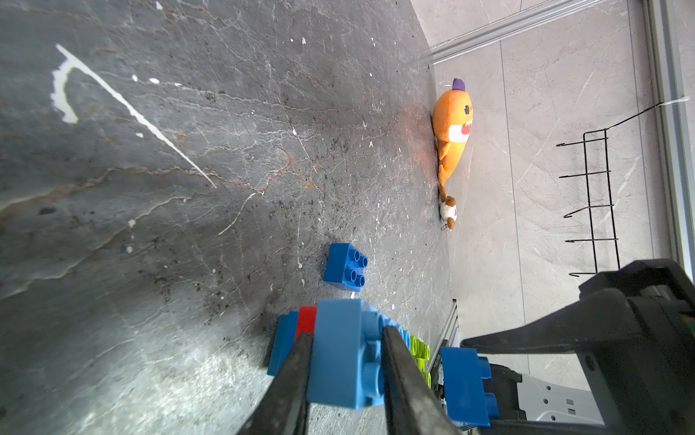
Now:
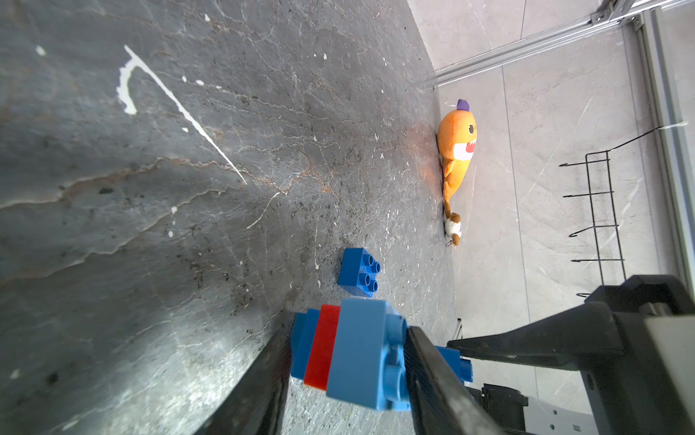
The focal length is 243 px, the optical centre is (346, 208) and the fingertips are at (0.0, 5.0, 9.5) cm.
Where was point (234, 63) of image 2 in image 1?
[195, 56]
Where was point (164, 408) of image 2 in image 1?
[134, 426]
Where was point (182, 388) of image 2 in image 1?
[153, 403]
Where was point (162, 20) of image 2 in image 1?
[102, 11]
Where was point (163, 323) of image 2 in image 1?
[126, 342]
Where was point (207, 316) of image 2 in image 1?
[178, 329]
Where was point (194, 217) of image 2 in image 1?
[157, 228]
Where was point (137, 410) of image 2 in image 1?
[102, 432]
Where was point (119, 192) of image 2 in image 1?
[63, 210]
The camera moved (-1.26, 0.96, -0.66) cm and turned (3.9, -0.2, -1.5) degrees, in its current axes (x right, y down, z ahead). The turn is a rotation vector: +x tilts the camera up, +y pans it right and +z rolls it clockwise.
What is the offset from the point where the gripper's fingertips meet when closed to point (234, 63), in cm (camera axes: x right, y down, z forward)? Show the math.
Same point in image 1: (195, 56)
Lens distortion: small
Without the rotation = (195, 56) rotated by (-3.9, 0.2, 1.5) degrees = (206, 75)
Disparity in x = 206 − 234 = -28 px
Pixels from centre = 206 − 346 = -140 px
Depth = (focal length × move right − pixels from centre × move ahead) / disparity = (243 × (-1.26) − (-140) × (-0.66)) / (-28) = (-306.18 − 92.4) / (-28) = -398.58 / (-28) = 14.2 cm
Right of the camera ≈ -6.5 cm
Down from the camera ≈ -7.9 cm
From the fingertips = (right, down, depth) − fingertips = (-6.5, -7.9, 14.2) − (0.0, 5.0, 9.5) = (-6.5, -12.9, 4.7) cm
Is that point where the fingertips would close? no
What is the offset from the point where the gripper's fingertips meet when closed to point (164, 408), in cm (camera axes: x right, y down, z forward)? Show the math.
Same point in image 1: (134, 426)
Lens distortion: small
Without the rotation = (134, 426) rotated by (-3.9, 0.2, 1.5) degrees = (115, 451)
Disparity in x = 115 − 164 = -49 px
Pixels from centre = 115 − 346 = -231 px
Depth = (focal length × move right − pixels from centre × move ahead) / disparity = (243 × (-1.26) − (-231) × (-0.66)) / (-49) = (-306.18 − 152.46) / (-49) = -458.64 / (-49) = 9.4 cm
Right of the camera ≈ -7.0 cm
Down from the camera ≈ 7.2 cm
From the fingertips = (right, down, depth) − fingertips = (-7.0, 7.2, 9.4) − (0.0, 5.0, 9.5) = (-7.0, 2.2, -0.1) cm
Is that point where the fingertips would close? no
